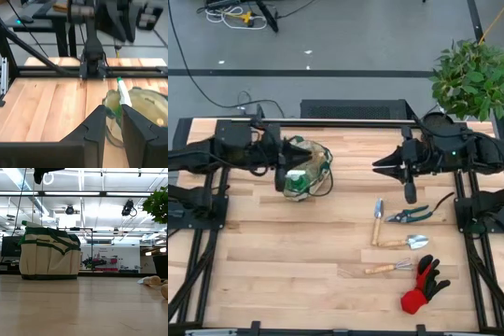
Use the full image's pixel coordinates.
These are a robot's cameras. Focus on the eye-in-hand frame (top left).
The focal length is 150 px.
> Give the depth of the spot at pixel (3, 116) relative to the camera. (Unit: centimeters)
Around 56.9 cm.
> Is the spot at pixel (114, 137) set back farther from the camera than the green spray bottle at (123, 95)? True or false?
True
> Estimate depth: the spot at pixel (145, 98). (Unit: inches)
The depth is 17.8 in.
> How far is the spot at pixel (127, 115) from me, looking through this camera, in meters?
The spot at pixel (127, 115) sits about 0.083 m away.
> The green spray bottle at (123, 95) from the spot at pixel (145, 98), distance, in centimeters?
My estimate is 9.7 cm.
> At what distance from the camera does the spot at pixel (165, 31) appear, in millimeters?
It's roughly 3398 mm from the lens.
